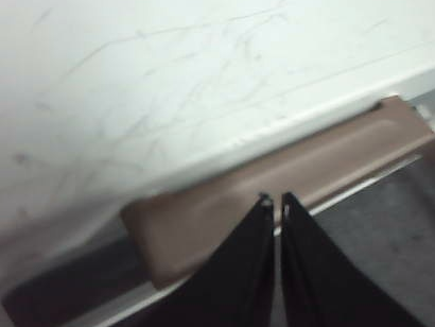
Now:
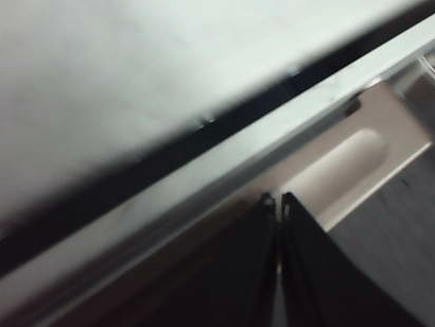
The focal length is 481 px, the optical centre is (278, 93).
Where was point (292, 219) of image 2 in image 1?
on the gripper
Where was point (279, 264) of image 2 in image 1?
on the gripper
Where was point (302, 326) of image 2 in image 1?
on the gripper
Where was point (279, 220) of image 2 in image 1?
on the gripper
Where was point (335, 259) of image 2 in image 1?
on the gripper
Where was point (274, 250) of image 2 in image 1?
on the gripper
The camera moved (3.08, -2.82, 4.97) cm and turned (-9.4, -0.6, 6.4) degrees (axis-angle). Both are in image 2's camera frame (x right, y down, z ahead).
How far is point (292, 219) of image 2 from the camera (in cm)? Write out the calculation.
Match in image 1: it moves with the camera, so can't triangulate
Estimated depth ≈ 10.1 cm
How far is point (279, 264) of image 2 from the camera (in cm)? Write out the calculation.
Match in image 1: it moves with the camera, so can't triangulate
Estimated depth ≈ 10.5 cm
